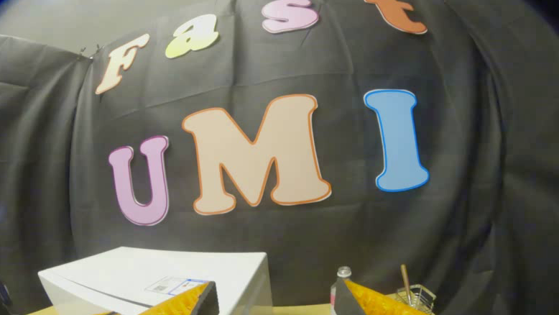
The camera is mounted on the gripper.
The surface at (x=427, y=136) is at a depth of 55.9 cm.
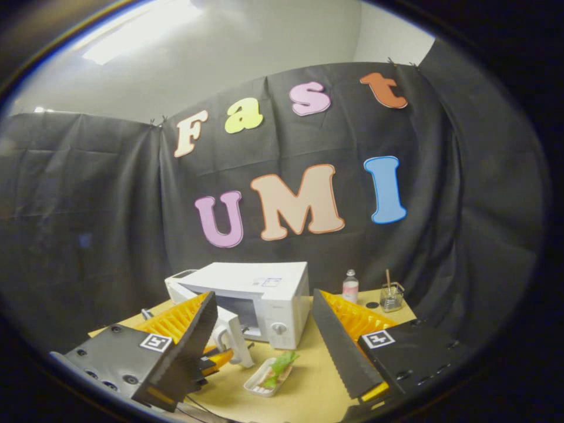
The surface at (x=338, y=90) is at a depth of 74.1 cm.
